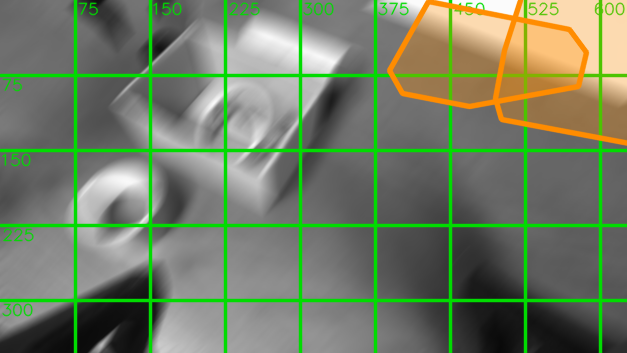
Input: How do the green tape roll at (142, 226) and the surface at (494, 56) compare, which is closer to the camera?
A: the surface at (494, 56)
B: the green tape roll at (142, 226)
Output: B
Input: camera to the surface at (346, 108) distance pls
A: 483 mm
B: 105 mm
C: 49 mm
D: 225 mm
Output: A
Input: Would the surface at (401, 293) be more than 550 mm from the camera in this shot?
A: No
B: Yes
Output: A
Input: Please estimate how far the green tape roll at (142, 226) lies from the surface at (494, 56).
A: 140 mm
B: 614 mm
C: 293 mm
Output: B
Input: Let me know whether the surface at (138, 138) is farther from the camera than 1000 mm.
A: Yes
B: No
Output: B
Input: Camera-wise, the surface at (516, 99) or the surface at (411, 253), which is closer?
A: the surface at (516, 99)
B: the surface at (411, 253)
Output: B
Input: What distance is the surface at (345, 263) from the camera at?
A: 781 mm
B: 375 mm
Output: B
